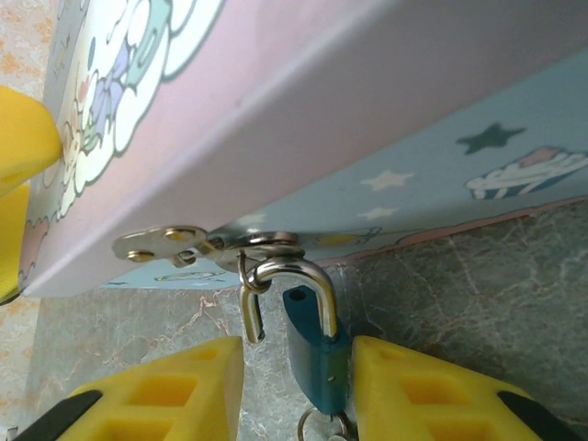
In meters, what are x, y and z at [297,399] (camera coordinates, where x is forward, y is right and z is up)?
(0.119, 0.000, -0.061)

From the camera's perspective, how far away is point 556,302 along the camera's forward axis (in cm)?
7.2

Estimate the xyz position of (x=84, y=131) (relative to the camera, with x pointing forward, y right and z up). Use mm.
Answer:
(72, -43, 17)

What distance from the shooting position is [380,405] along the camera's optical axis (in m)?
0.06

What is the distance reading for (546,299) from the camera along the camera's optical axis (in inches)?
2.89

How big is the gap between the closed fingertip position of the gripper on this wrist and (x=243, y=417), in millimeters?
65

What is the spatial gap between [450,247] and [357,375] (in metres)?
0.04

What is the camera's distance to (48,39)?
1.841ft

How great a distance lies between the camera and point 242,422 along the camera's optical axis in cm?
13.8

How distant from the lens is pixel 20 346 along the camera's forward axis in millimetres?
524

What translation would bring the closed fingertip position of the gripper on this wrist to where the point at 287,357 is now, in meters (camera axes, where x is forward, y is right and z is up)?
(0.031, -0.004, -0.014)

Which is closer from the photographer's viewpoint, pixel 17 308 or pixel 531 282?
pixel 531 282

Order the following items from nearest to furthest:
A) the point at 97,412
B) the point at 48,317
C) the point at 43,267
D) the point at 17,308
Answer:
1. the point at 97,412
2. the point at 43,267
3. the point at 48,317
4. the point at 17,308

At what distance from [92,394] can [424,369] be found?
63 mm

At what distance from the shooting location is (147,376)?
0.07 metres

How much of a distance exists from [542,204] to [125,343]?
9.81 inches

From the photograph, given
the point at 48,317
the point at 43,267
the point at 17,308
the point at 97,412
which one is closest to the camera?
the point at 97,412

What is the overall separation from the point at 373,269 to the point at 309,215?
0.05m

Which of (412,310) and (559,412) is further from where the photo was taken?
(412,310)

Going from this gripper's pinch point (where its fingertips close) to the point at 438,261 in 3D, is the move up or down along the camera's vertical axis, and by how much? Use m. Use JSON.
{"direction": "up", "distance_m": 0.024}

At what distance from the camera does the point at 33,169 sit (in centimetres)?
8.1

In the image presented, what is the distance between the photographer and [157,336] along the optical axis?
0.20 meters

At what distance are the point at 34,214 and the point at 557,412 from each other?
0.447ft

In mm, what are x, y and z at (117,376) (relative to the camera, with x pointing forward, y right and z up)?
(70, -35, -31)

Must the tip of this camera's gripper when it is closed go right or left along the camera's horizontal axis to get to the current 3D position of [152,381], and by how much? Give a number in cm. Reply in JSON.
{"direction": "left", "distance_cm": 2.9}
